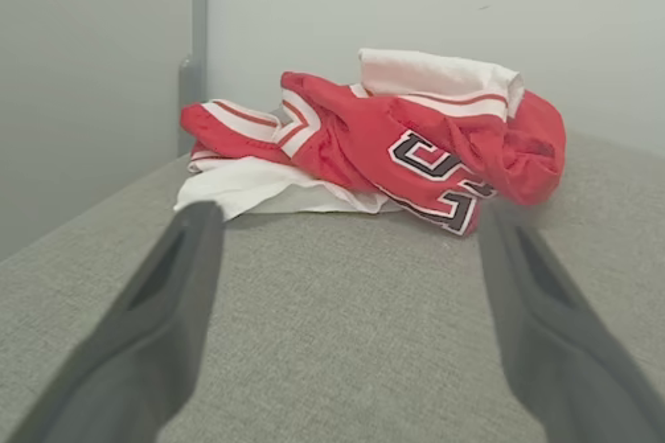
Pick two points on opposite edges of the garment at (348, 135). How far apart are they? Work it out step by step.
Actual size ≈ 25.0 cm
Opposite edges: (181, 122), (563, 153)
Size in pixels = √((563 − 181)² + (153 − 122)²) = 383 px
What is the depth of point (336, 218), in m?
0.39
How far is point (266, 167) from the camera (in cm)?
39.4
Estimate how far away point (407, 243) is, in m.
0.37
